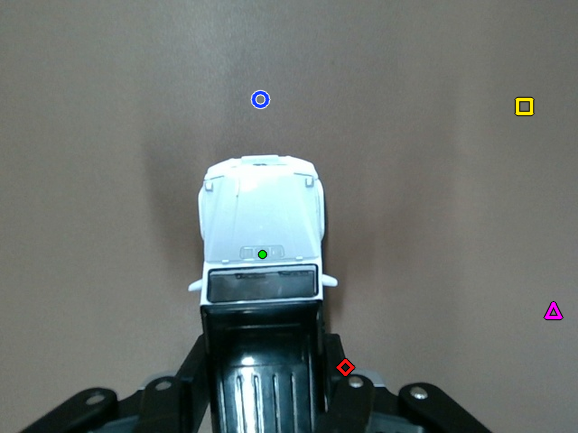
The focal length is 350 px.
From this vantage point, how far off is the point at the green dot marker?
13.2 centimetres
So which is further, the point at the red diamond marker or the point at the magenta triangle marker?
the point at the magenta triangle marker
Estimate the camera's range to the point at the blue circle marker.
15.8 centimetres
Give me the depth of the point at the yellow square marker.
16.2 centimetres
